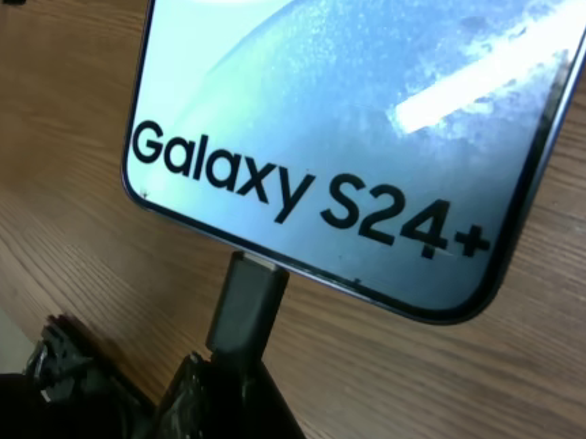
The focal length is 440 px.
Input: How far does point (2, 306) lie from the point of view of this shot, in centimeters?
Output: About 55.0 centimeters.
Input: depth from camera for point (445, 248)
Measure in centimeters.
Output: Roughly 6.9 centimeters from the viewpoint.
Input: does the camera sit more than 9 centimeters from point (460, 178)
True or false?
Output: false
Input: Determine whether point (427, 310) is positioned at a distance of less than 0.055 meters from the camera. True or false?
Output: false
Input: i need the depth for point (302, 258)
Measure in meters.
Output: Point (302, 258) sits about 0.077 meters away.
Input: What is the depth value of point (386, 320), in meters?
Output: Roughly 0.331 meters.
